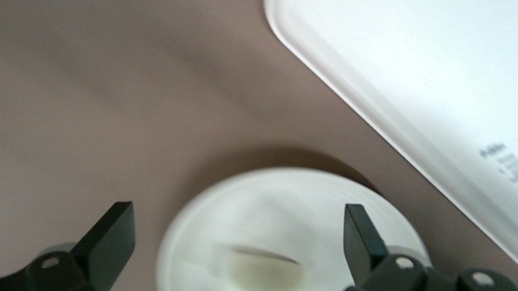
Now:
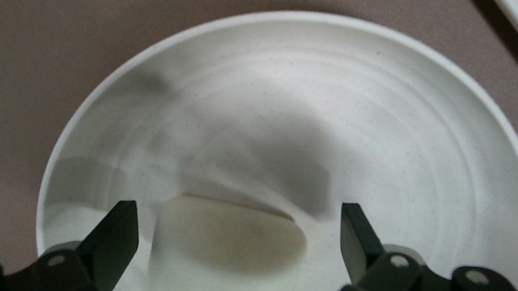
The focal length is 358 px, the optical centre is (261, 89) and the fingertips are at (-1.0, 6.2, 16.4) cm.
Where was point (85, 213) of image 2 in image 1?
[186, 265]
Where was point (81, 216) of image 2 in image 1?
[184, 268]
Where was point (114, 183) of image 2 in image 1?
[197, 249]
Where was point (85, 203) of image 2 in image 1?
[185, 260]
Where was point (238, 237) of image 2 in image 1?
[266, 274]
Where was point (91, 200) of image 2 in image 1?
[187, 259]
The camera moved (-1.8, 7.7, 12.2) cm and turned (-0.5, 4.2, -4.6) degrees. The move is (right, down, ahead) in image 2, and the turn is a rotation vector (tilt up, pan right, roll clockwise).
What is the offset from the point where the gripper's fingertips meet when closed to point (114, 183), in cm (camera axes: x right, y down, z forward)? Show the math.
Same point in image 1: (197, 249)
Lens distortion: small
With the camera's turn undone = (197, 249) rotated by (0.5, -4.2, 4.6) degrees = (157, 241)
Parallax in y = 241 - 183 = 58 px
Pixels from centre = 241 - 89 = 152 px
Depth = (focal length * move down - pixels from centre * move ahead) / parallax = (358 * 7.7 - 152 * 12.2) / 58 = (2756.6 - 1854.4) / 58 = 902.2 / 58 = 15.6 cm
Right of the camera = (x - centre x) * depth / focal length = (114 - 261) * 15.6 / 358 = -6.4 cm
Down from the camera = (y - centre y) * depth / focal length = (183 - 89) * 15.6 / 358 = 4.1 cm
Offset = (right, down, depth) - fingertips = (-6.4, 4.1, 15.6) - (-1.0, 6.2, 16.4) = (-5.4, -2.1, -0.8) cm
Between the fingers? no
